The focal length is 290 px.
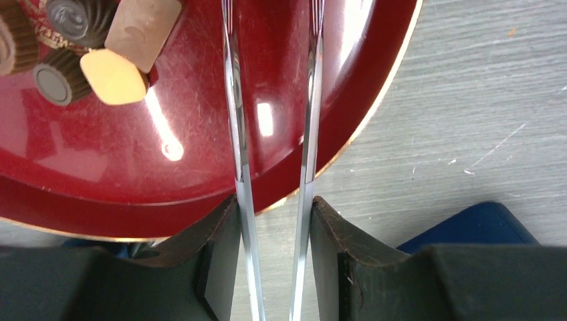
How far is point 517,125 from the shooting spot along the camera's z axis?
179mm

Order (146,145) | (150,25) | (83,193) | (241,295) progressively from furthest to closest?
1. (241,295)
2. (83,193)
3. (146,145)
4. (150,25)

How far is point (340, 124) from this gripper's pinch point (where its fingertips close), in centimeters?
5.3

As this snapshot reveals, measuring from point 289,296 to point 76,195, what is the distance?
0.21m

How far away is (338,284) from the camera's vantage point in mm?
69

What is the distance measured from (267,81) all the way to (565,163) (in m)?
0.21

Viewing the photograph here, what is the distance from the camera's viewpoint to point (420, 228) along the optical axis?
236 mm

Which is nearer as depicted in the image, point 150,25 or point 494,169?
point 150,25

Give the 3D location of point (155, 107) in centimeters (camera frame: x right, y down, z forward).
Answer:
(-7.1, -3.2, 16.4)

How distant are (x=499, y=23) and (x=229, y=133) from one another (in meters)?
0.15

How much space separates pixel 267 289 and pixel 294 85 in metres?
0.21

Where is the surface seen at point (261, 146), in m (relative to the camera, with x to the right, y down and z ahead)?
(-0.012, -0.011, 0.180)

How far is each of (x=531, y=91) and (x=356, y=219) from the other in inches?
5.36

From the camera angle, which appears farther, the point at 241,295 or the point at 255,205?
the point at 241,295

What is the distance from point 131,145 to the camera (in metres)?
0.18

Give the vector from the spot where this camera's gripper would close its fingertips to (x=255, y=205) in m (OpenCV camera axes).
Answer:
(-0.012, 0.008, 0.035)

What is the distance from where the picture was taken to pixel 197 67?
15.1 cm

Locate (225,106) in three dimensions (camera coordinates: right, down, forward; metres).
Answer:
(-0.031, -0.033, 0.164)

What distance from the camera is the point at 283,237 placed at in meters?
0.24

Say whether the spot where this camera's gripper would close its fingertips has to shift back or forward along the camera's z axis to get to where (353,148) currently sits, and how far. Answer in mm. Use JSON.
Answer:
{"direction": "forward", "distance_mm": 38}

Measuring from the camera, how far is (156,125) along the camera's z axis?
0.17m

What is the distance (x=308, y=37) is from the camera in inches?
5.61

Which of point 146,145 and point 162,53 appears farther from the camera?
point 146,145

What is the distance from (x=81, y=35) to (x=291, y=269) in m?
0.23

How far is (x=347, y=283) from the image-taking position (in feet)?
0.20

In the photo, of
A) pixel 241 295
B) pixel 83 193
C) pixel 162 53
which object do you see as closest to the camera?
pixel 162 53

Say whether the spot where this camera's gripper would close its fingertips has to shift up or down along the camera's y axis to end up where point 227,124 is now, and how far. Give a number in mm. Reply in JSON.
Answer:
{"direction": "up", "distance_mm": 42}
